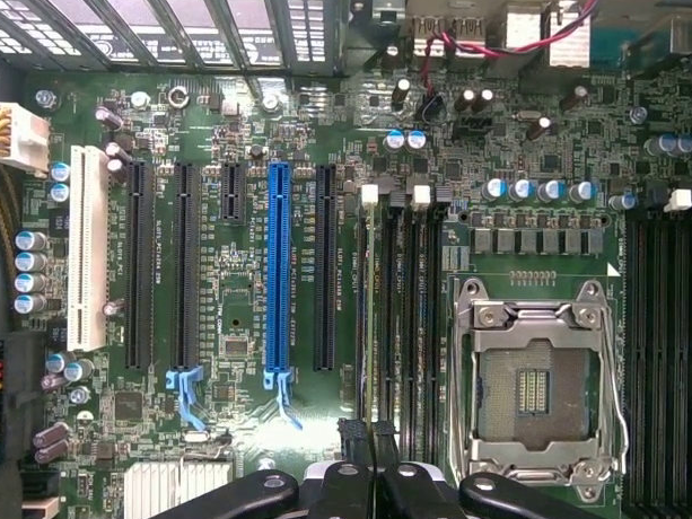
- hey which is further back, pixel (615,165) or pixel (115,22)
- Pixel (615,165).
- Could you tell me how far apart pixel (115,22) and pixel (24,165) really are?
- About 7.2cm.
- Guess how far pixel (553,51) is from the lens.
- About 17.7cm.
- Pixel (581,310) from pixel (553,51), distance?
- About 11.1cm.
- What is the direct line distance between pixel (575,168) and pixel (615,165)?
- About 1.9cm.
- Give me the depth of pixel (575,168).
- About 20.6cm.
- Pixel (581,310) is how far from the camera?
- About 19.9cm.
